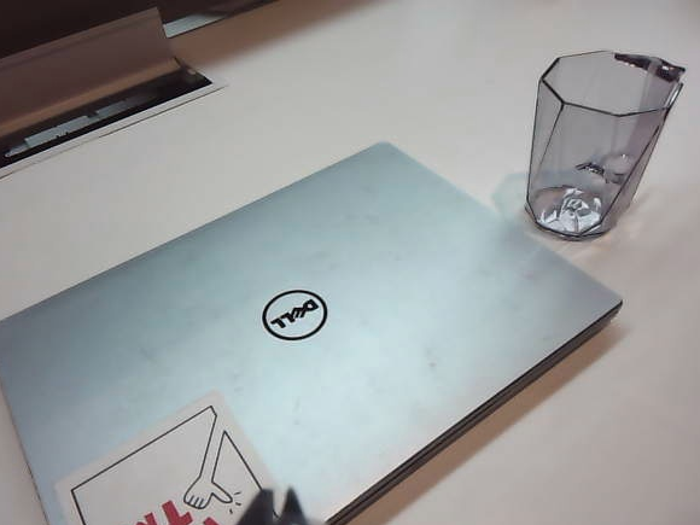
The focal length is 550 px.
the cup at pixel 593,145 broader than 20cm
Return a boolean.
False

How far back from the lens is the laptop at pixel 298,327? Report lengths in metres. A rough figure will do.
0.33m.

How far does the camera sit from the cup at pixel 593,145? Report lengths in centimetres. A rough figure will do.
33cm.

